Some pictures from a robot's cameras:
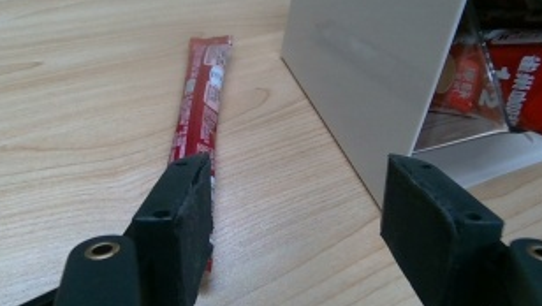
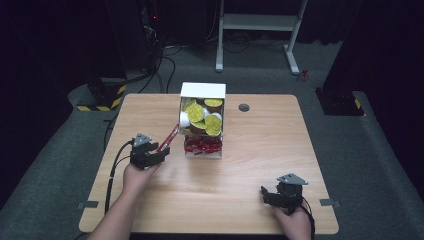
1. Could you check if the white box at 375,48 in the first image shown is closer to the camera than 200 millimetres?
yes
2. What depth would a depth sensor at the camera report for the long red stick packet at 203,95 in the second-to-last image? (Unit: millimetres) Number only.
208
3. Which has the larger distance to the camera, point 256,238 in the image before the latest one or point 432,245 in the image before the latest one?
point 256,238 in the image before the latest one
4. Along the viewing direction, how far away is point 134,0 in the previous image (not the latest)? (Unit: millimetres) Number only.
263
